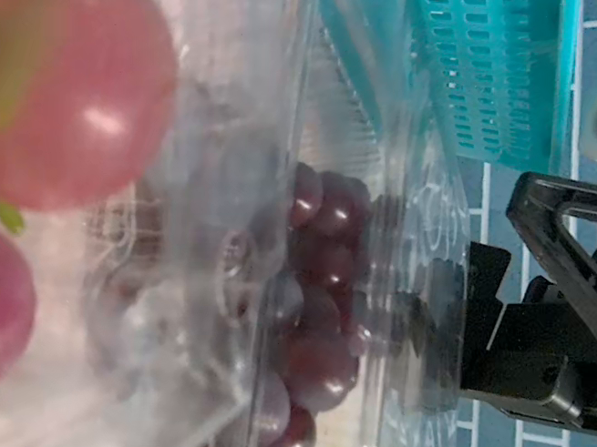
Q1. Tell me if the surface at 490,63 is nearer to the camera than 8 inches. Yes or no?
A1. No

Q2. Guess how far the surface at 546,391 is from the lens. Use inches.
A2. 9.9 inches

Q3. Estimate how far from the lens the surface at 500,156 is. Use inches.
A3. 14.4 inches

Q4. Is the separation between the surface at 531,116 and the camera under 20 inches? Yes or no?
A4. Yes

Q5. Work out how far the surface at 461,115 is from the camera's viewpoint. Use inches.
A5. 13.2 inches

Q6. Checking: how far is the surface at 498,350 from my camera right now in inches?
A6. 11.2 inches

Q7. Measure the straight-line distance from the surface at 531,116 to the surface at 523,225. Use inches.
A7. 5.3 inches

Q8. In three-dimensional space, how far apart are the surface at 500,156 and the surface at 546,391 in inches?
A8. 5.8 inches

